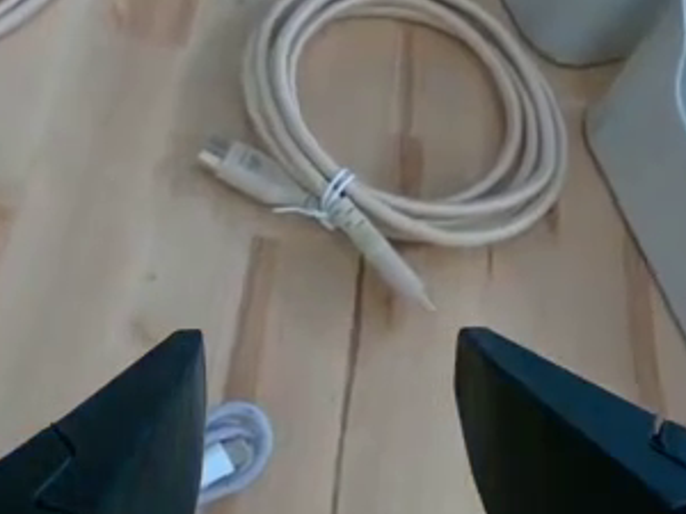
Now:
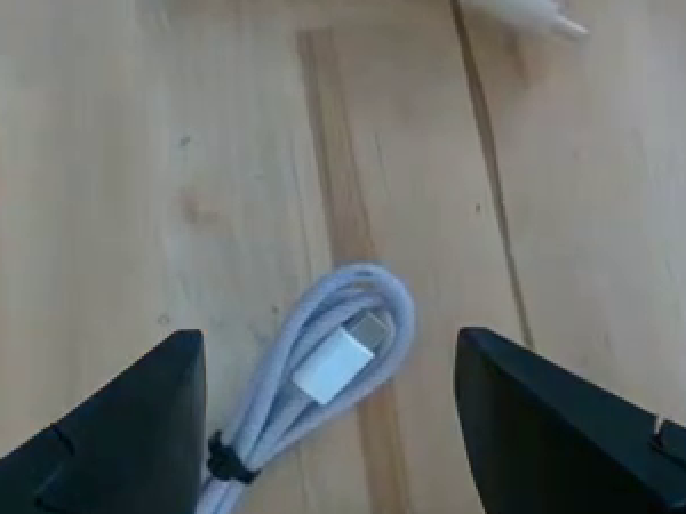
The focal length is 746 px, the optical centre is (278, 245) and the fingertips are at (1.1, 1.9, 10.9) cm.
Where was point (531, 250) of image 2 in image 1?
[357, 438]
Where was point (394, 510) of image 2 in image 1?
out of view
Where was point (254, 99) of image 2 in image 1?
[210, 268]
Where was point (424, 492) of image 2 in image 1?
out of view
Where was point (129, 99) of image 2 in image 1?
[124, 233]
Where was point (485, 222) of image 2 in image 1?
[333, 411]
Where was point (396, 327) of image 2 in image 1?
[255, 455]
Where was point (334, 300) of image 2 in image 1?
[220, 423]
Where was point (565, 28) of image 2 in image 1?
[424, 303]
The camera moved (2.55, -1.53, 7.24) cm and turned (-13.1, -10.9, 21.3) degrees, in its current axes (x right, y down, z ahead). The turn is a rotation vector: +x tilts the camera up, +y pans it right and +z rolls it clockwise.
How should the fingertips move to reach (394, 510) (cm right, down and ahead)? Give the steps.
Match in image 1: out of view, so can't triangulate
Depth by eye ~ 17.2 cm
Right of the camera = (x - centre x) * depth / focal length = (394 - 278) * 17.2 / 746 = 2.7 cm
Down from the camera = (y - centre y) * depth / focal length = (510 - 245) * 17.2 / 746 = 6.1 cm
From the fingertips = (right, down, depth) - fingertips = (2.7, 6.1, 17.2) - (1.1, 1.9, 10.9) = (1.6, 4.2, 6.3) cm
Would the fingertips close on that exact spot? no
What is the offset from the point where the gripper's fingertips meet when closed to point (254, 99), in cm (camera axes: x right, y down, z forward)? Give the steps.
Match in image 1: (210, 268)
Lens distortion: small
With the camera's turn undone = (210, 268) rotated by (13.1, 10.9, -21.3) degrees = (331, 96)
Disparity in x = 331 - 254 = 77 px
Pixels from centre = 331 - 278 = 53 px
Depth = (focal length * move right - pixels from centre * move ahead) / disparity = (746 * 2.55 - 53 * 7.24) / 77 = (1902.3 - 383.72) / 77 = 1518.58 / 77 = 19.7 cm
Right of the camera = (x - centre x) * depth / focal length = (254 - 278) * 19.7 / 746 = -0.6 cm
Down from the camera = (y - centre y) * depth / focal length = (99 - 245) * 19.7 / 746 = -3.9 cm
From the fingertips = (right, down, depth) - fingertips = (-0.6, -3.9, 19.7) - (1.1, 1.9, 10.9) = (-1.7, -5.8, 8.8) cm
Would the fingertips close on that exact spot? no
